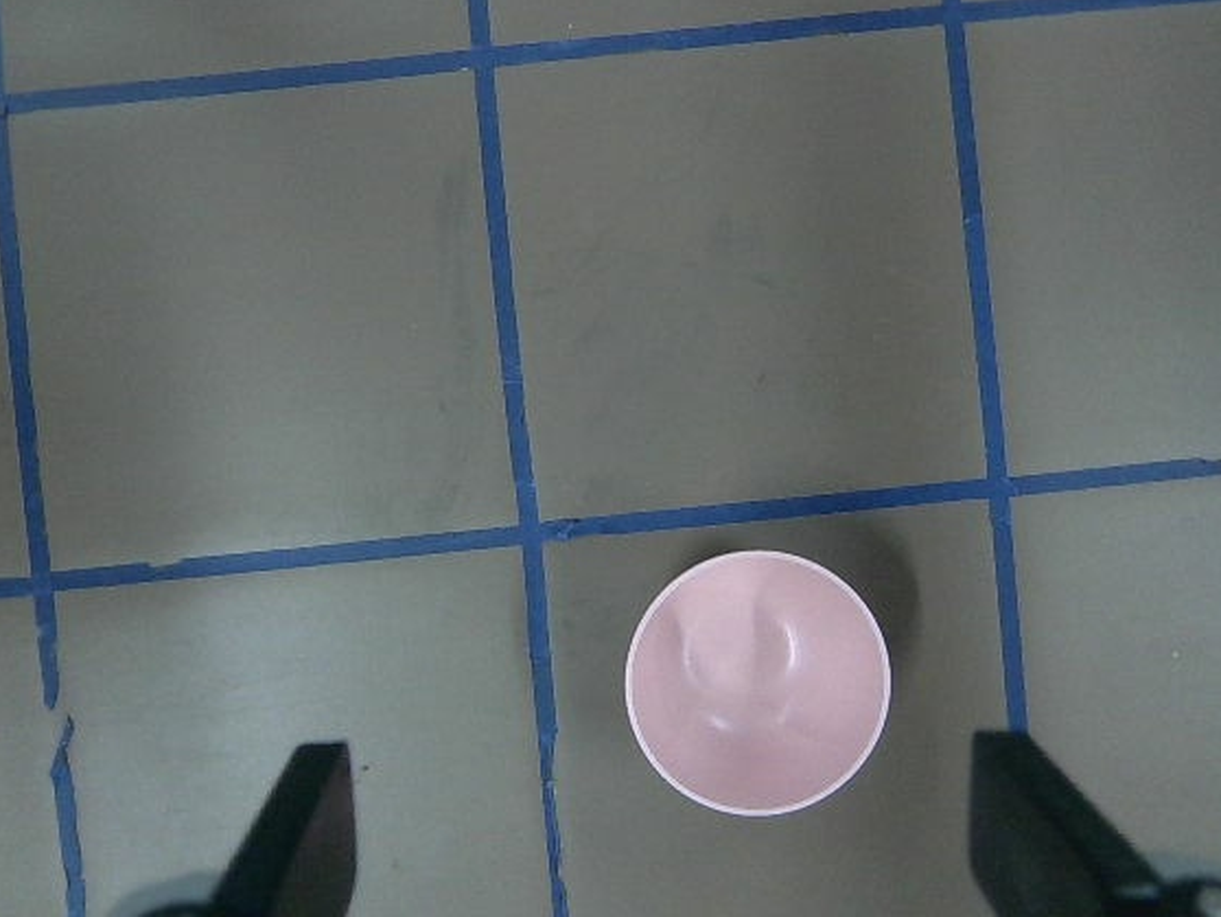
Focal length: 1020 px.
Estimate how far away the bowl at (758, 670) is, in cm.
46.5
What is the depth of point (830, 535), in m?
0.508
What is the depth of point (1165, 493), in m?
0.508
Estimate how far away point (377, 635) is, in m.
0.505
